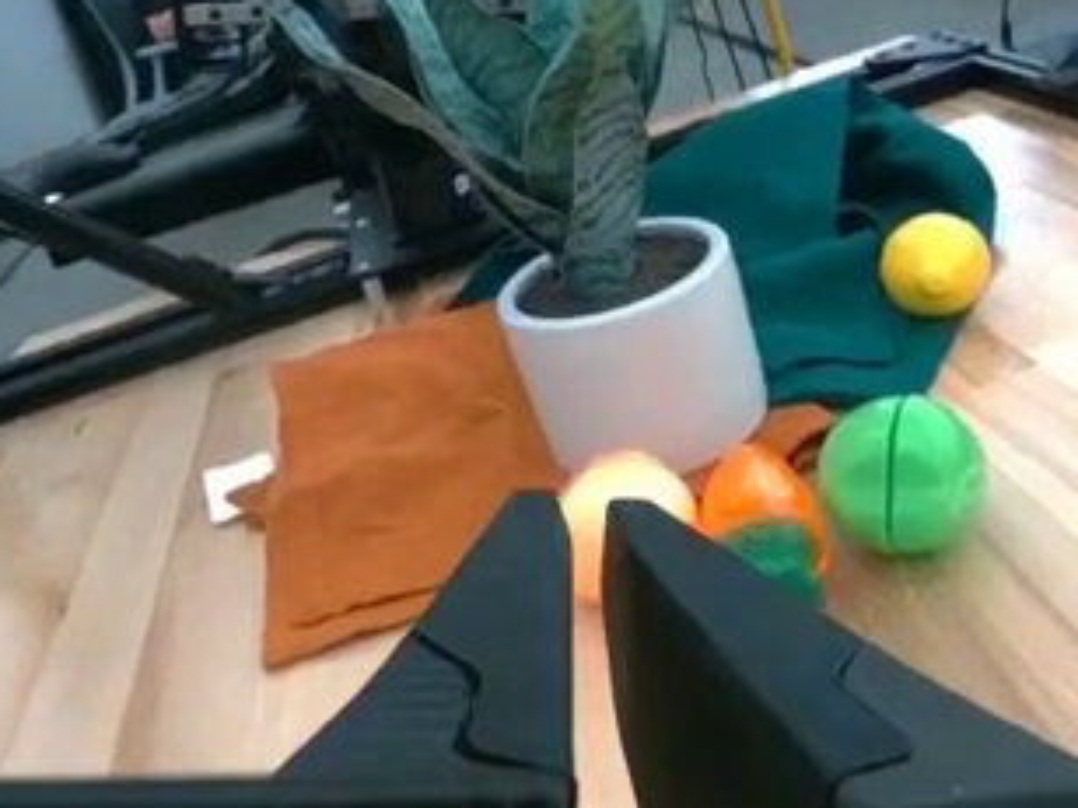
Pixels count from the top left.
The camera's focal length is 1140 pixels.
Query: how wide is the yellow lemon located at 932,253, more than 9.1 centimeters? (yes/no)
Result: no
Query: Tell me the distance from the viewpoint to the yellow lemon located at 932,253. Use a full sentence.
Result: The distance from the camera to the yellow lemon located at 932,253 is 476 millimeters.
